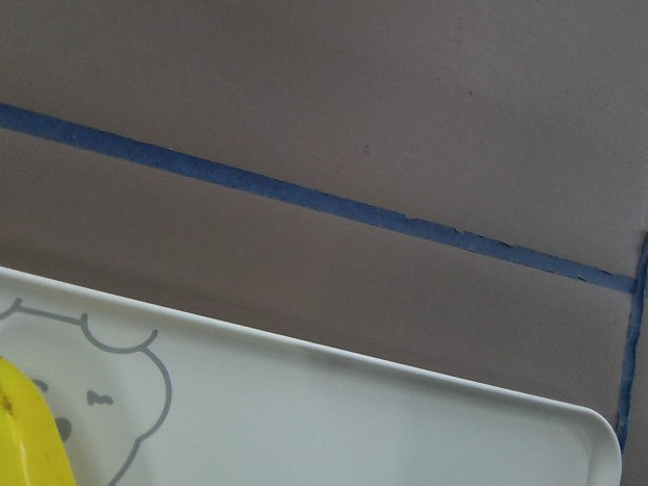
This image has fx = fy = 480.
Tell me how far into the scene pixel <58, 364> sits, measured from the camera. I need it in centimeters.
It's 20.0 centimeters away.
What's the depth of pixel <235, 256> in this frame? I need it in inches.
That's 8.9 inches.
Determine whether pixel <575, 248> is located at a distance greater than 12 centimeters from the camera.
yes
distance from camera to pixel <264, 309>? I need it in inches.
It's roughly 9.0 inches from the lens.
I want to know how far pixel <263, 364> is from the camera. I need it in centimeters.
Estimated at 22.5 centimeters.
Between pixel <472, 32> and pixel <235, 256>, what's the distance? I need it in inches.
Roughly 7.2 inches in a straight line.
